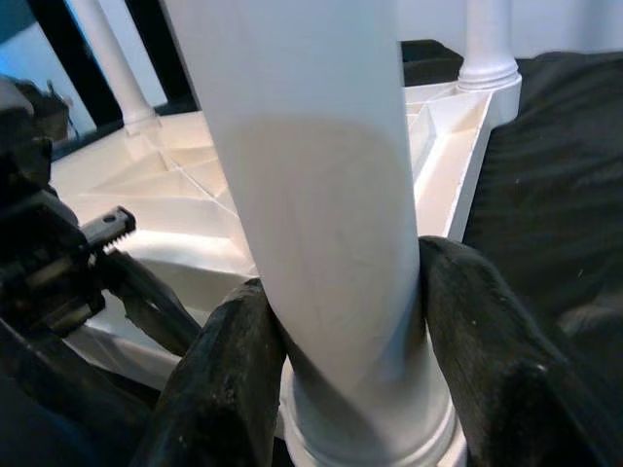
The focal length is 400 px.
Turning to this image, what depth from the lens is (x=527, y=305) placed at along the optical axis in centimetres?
6.3

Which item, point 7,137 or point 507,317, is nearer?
point 507,317

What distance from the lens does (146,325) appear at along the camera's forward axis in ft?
0.564

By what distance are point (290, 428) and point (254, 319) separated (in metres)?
0.041

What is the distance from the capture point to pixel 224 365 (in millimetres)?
63

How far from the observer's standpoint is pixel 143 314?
6.70 inches

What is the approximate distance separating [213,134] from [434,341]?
0.057m

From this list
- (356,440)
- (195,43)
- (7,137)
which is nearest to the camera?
(195,43)

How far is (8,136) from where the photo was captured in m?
0.129

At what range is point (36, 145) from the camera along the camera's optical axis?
0.137 m

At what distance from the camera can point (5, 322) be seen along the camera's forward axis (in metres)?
0.140

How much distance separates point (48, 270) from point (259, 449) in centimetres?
12.6

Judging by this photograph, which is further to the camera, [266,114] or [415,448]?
[415,448]

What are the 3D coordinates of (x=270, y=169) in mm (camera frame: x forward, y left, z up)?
(65, 7, 10)

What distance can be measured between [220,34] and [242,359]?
5.1 cm

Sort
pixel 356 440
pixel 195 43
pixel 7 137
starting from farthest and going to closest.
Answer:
pixel 7 137 → pixel 356 440 → pixel 195 43

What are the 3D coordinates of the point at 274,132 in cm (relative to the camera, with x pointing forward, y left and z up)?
(6.2, 0.6, 1.5)

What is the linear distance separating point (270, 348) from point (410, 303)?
0.029 meters

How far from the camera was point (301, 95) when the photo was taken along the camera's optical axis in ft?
0.197

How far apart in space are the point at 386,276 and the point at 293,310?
0.74 inches

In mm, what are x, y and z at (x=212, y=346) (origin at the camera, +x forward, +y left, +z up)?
(66, 17, -20)

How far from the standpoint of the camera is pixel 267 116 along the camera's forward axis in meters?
0.062

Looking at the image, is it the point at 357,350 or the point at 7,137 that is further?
the point at 7,137
